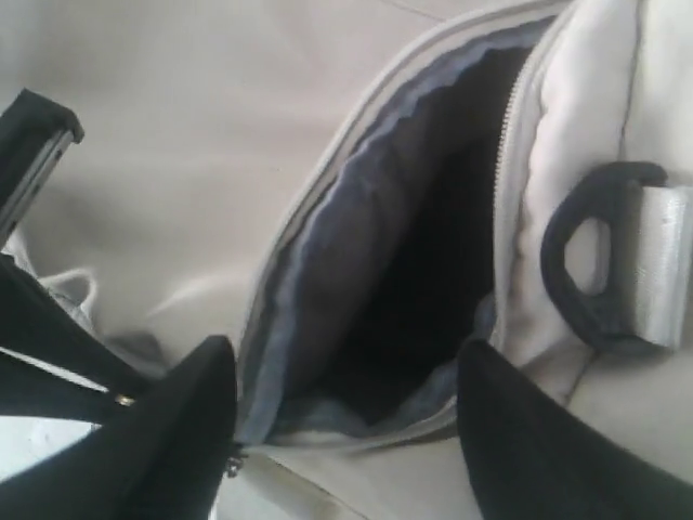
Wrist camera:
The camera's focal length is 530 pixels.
What is the depth value of point <327, 17>?
27.3cm
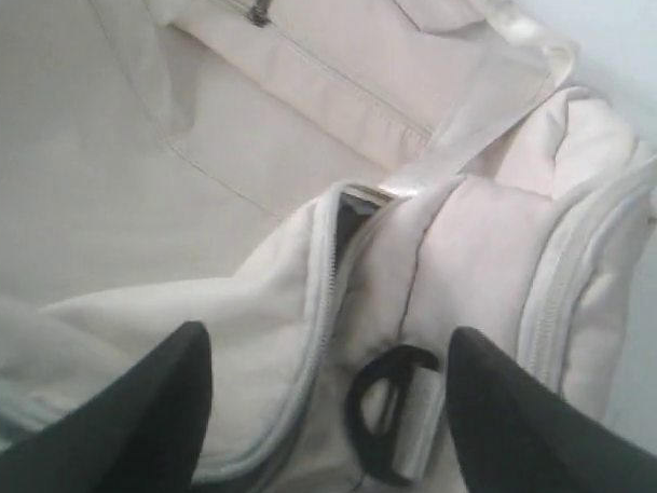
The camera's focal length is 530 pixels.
What is the depth value of point <2, 222>?
30.0cm
